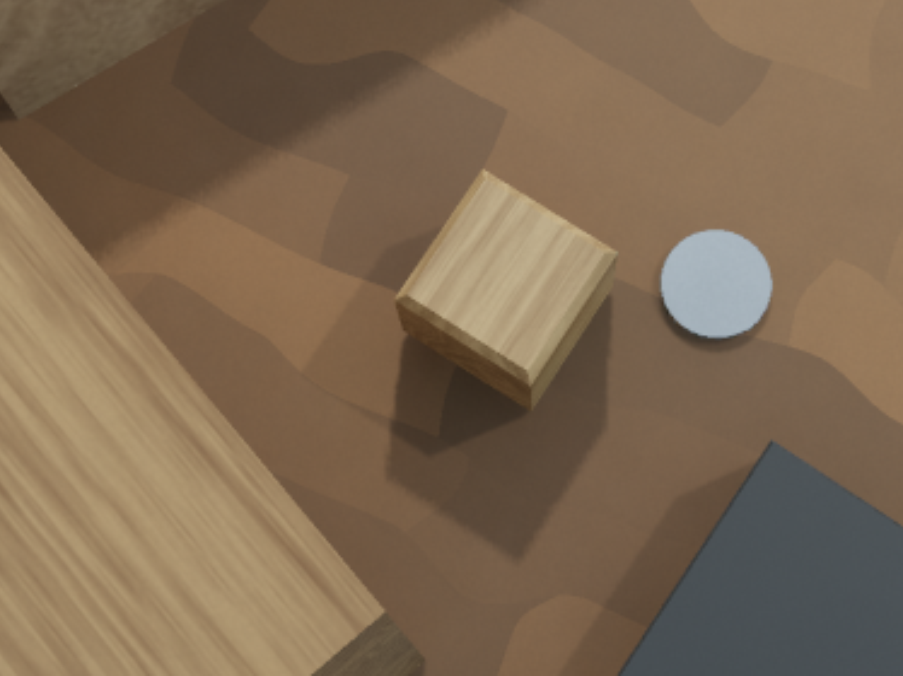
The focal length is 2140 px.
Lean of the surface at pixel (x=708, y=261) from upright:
90 deg
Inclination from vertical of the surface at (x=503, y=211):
90 deg
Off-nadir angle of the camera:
12 deg
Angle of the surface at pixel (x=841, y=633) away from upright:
90 deg
